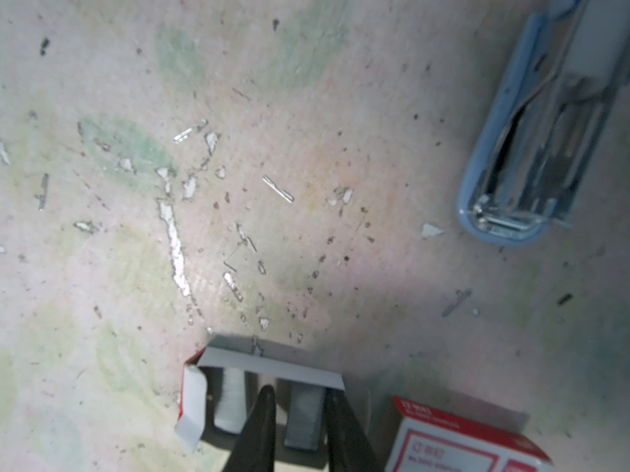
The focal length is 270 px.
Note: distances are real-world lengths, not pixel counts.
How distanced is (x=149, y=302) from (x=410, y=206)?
97 mm

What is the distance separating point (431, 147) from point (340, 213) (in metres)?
0.034

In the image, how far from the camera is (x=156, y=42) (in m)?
0.082

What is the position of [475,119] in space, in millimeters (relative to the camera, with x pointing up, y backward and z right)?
(33, -87, 49)

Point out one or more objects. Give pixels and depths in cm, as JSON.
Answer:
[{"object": "red-printed carton", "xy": [456, 441], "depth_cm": 8.7}, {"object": "small open white-and-red box", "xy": [272, 366], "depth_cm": 9.3}, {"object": "grey staple strip", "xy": [304, 421], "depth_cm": 8.8}]

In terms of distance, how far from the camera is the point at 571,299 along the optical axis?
94 millimetres

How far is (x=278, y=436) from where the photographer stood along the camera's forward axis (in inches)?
3.50

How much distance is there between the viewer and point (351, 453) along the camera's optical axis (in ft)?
0.208

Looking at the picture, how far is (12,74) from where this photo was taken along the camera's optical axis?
82 mm

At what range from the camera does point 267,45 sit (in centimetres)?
8.2

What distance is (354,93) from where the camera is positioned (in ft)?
0.278

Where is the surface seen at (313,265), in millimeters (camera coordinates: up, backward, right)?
(-10, -92, -1)

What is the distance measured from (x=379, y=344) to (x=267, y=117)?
0.269ft

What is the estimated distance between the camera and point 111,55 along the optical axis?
0.269 feet

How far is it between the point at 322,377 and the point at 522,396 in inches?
2.87
